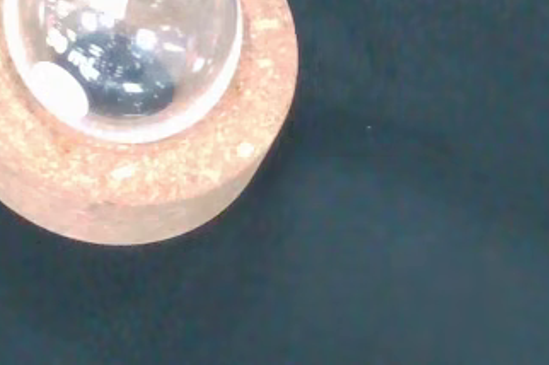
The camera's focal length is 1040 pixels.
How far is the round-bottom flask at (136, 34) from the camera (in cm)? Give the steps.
True span ≈ 5.0 cm
Edge pixels: (5, 34), (242, 34)
Span in pixels = 242 − 5 = 237 px
Depth = focal length × true span / span in pixels = 1040 × 5.0 / 237 = 21.9 cm
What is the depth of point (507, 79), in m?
0.285
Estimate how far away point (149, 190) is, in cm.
22.1
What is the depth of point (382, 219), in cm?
26.5
